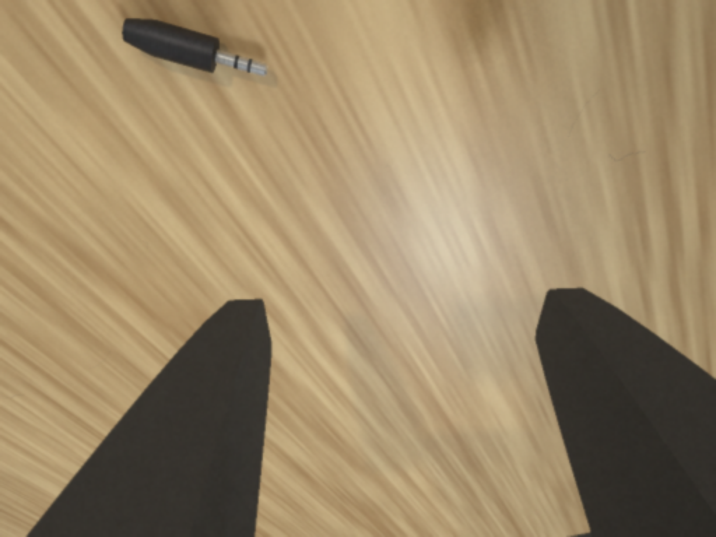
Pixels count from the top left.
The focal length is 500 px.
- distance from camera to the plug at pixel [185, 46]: 127 mm
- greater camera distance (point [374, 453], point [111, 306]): Point [374, 453]
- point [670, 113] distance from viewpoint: 146 mm
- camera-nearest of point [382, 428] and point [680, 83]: Point [680, 83]
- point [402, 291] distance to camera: 190 mm
